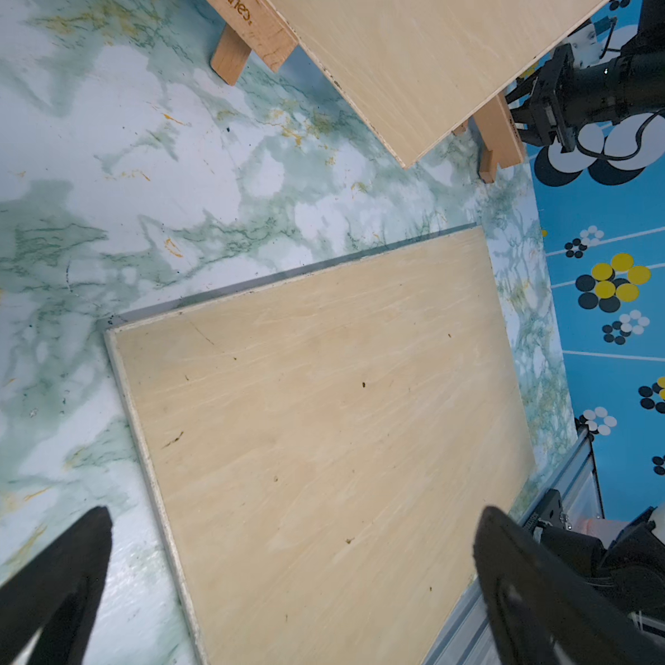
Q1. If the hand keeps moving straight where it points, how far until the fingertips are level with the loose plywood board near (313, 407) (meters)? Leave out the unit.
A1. 0.141

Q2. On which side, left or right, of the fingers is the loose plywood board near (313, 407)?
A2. right

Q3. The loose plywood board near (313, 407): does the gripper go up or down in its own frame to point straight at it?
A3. down

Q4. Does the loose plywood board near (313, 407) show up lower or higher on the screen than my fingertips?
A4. higher

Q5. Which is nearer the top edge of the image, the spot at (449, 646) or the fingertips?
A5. the fingertips

